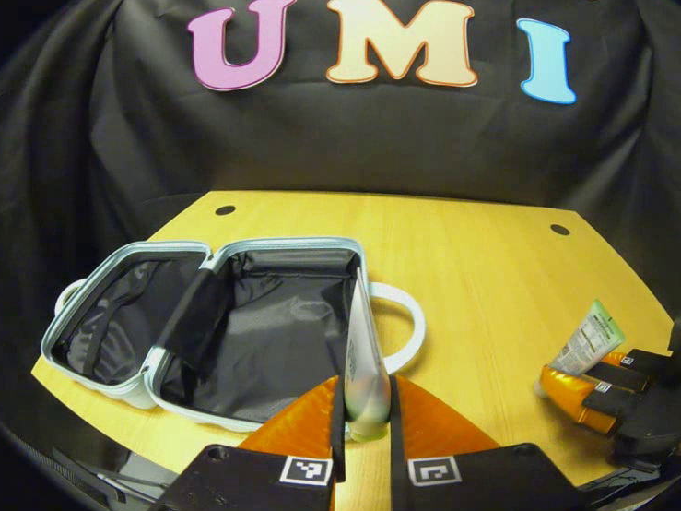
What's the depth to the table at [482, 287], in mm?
439 mm

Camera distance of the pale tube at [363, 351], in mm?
118 mm

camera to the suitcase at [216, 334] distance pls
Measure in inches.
14.0 in

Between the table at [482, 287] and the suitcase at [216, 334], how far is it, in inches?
16.1 in

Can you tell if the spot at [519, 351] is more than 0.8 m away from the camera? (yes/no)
no

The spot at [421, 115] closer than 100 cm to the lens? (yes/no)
yes

